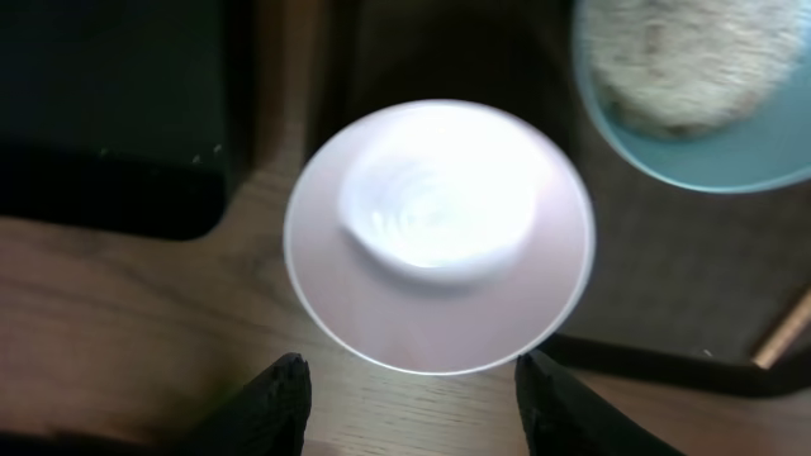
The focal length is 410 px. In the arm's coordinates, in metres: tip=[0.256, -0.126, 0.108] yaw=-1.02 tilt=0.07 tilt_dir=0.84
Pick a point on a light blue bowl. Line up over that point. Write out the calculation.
Light blue bowl: pixel (748, 158)
Where the gripper would land: (412, 210)
Error right in the picture ~ 0.129 m
Error up in the picture ~ 0.035 m
Picture right, in the arm's axes = (cos(yaw), sin(yaw)) = (cos(-1.02), sin(-1.02)) = (0.523, -0.852)
Picture up, in the arm's axes = (-sin(yaw), cos(yaw)) = (0.852, 0.523)
Move = error right * picture right + error up * picture up = 0.129 * (0.523, -0.852) + 0.035 * (0.852, 0.523) = (0.097, -0.092) m
New position = tip + move = (0.256, -0.126) + (0.097, -0.092) = (0.353, -0.218) m
Length of the move = sqrt(0.097**2 + (-0.092)**2) = 0.134 m
Lined up already (within 0.02 m)? 0.134 >= 0.02, so no
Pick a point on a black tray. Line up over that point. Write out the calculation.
Black tray: pixel (702, 265)
Where the gripper would land: (412, 210)
Error right in the picture ~ 0.149 m
Error up in the picture ~ -0.027 m
Picture right, in the arm's axes = (cos(yaw), sin(yaw)) = (cos(-1.02), sin(-1.02)) = (0.523, -0.852)
Picture up, in the arm's axes = (-sin(yaw), cos(yaw)) = (0.852, 0.523)
Move = error right * picture right + error up * picture up = 0.149 * (0.523, -0.852) + (-0.027) * (0.852, 0.523) = (0.055, -0.141) m
New position = tip + move = (0.256, -0.126) + (0.055, -0.141) = (0.311, -0.267) m
Length of the move = sqrt(0.055**2 + (-0.141)**2) = 0.151 m
Lined up already (within 0.02 m)? 0.151 >= 0.02, so no
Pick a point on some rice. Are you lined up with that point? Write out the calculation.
Rice: pixel (693, 57)
Where the gripper would land: (412, 210)
Error right in the picture ~ 0.108 m
Error up in the picture ~ 0.071 m
Picture right, in the arm's axes = (cos(yaw), sin(yaw)) = (cos(-1.02), sin(-1.02)) = (0.523, -0.852)
Picture up, in the arm's axes = (-sin(yaw), cos(yaw)) = (0.852, 0.523)
Move = error right * picture right + error up * picture up = 0.108 * (0.523, -0.852) + 0.071 * (0.852, 0.523) = (0.117, -0.055) m
New position = tip + move = (0.256, -0.126) + (0.117, -0.055) = (0.373, -0.181) m
Length of the move = sqrt(0.117**2 + (-0.055)**2) = 0.129 m
Lined up (within 0.02 m)? 0.129 >= 0.02, so no
